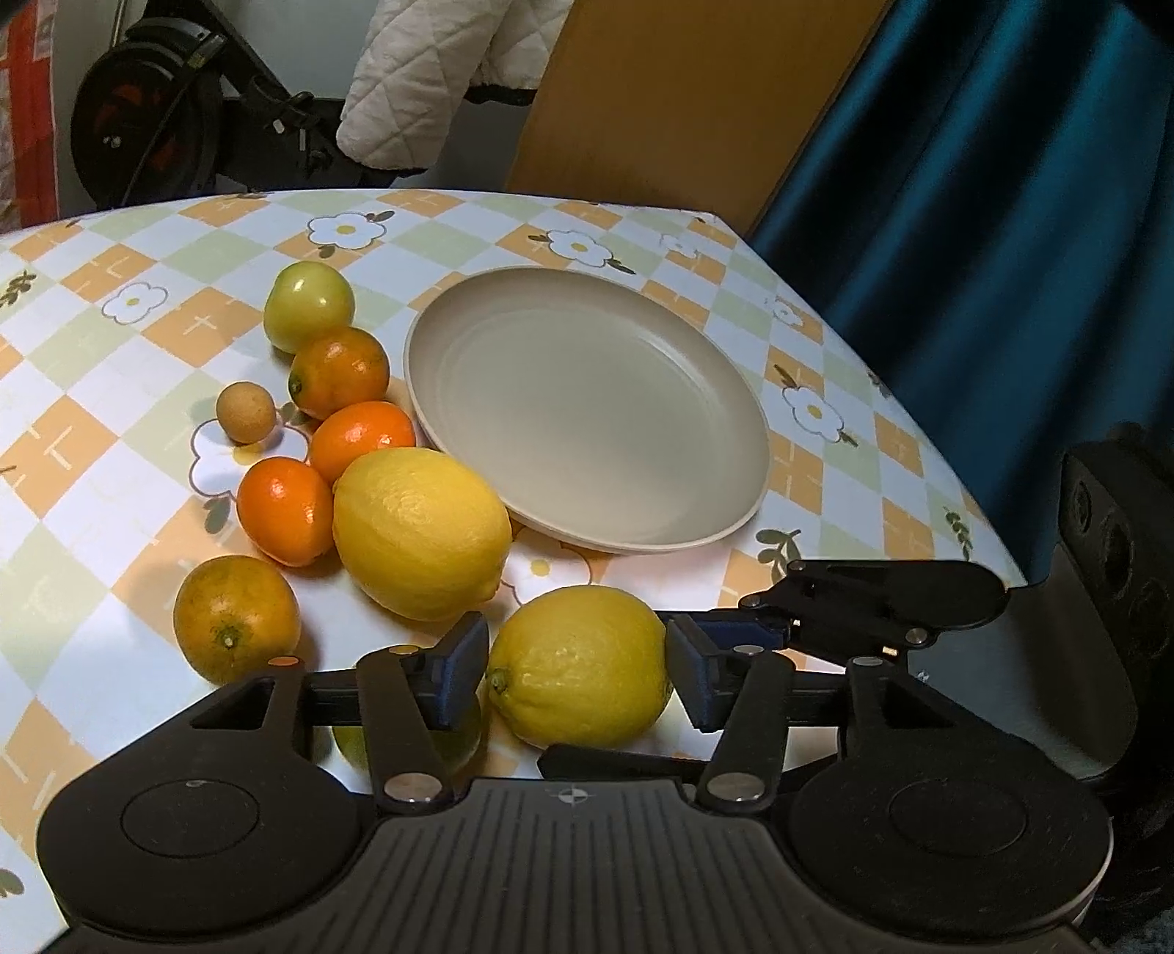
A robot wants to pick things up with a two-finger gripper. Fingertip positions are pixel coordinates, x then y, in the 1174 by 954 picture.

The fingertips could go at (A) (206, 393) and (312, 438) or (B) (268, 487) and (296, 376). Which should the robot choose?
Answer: A

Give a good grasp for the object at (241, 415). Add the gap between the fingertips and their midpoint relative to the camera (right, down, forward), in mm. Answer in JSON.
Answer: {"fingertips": [[187, 411], [316, 438]], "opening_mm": 65, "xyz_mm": [-140, -31, 206]}

